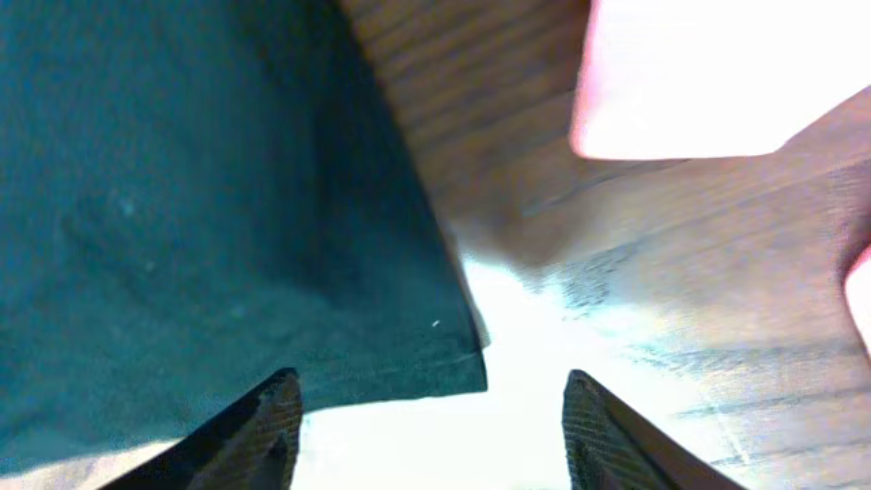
to point at the pink garment at pixel x=712, y=76 how must the gripper move in left right and up down
Round it. Say it as you would aloud.
Five centimetres right / seven centimetres up
In this image, how far are the gripper's fingertips from the black fabric at pixel x=222, y=249? Round it. Say it as you would aloud.
Seven centimetres
Depth to the pink garment at pixel x=712, y=76, please. Round it. Say it as you would aloud.
Eight centimetres
